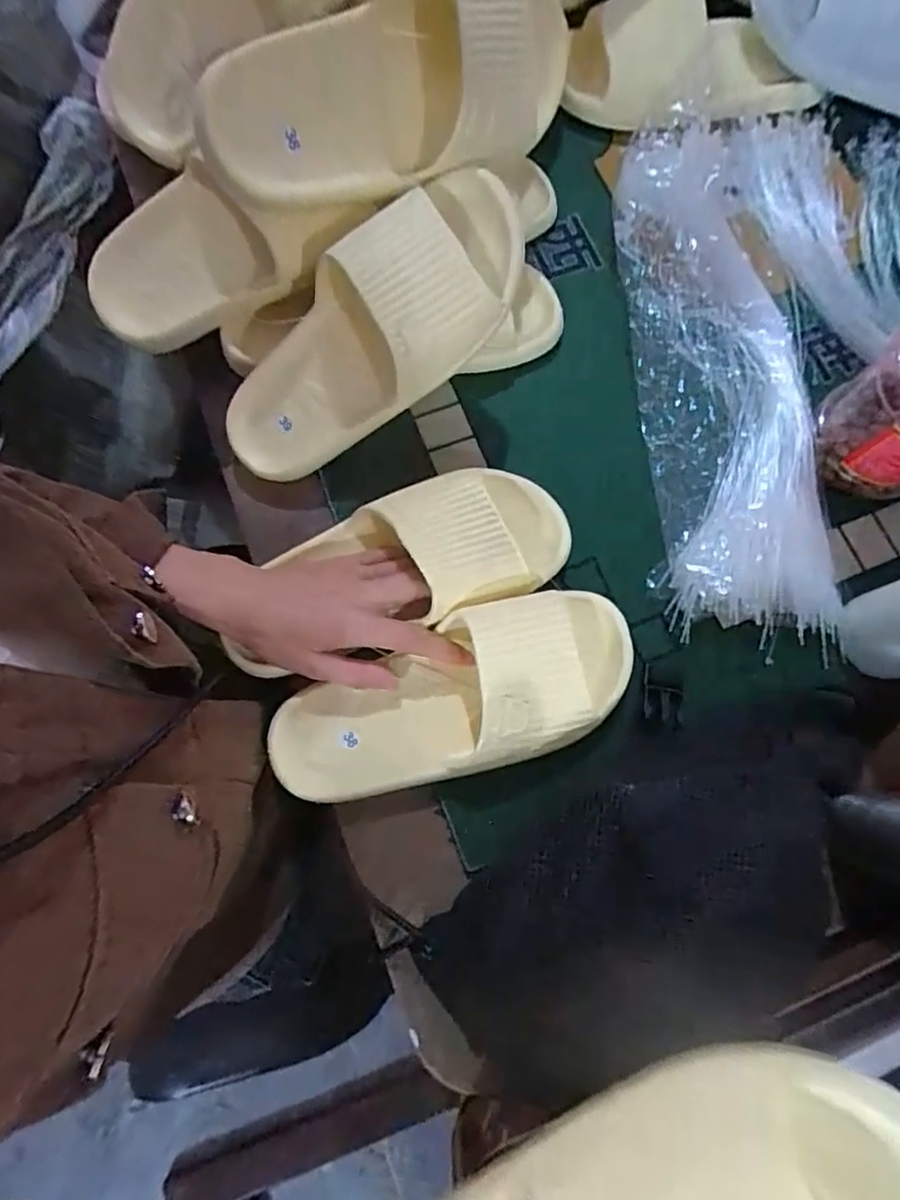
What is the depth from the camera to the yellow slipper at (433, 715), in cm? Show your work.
Edge pixels: (266, 746), (634, 653)
True span across the line of sight ≈ 25.1 cm
Apparent span = √((634 - 266)² + (746 - 653)²) = 380 px
Focal length ≈ 610 px
Distance from the camera = focal length × true span / apparent span = 610 × 25.1 / 380 = 40.3 cm
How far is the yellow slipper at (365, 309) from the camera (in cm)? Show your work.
Edge pixels: (227, 433), (520, 217)
True span across the line of sight ≈ 24.5 cm
Apparent span = √((520 - 227)² + (433 - 217)²) = 364 px
Distance from the camera = focal length × true span / apparent span = 610 × 24.5 / 364 = 41.1 cm
